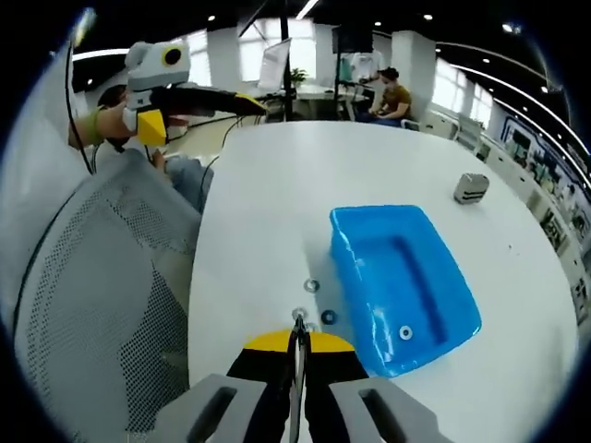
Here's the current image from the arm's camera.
Report the depth value at point (345,141). Measure in mm. Return JSON. Answer: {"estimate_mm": 484}
Can you tell if point (202,296) is more than 80 millimeters away from the camera? Return JSON. Answer: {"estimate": true}
what's the gap in depth from point (200,245) to point (360,173)
Measure in mm. Return JSON. Answer: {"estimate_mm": 127}
Between point (299,149) and point (208,148), which is further from where the shot was taken? Return JSON. Answer: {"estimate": "point (208,148)"}
the depth at point (318,161), in mm? Return JSON. Answer: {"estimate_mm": 388}
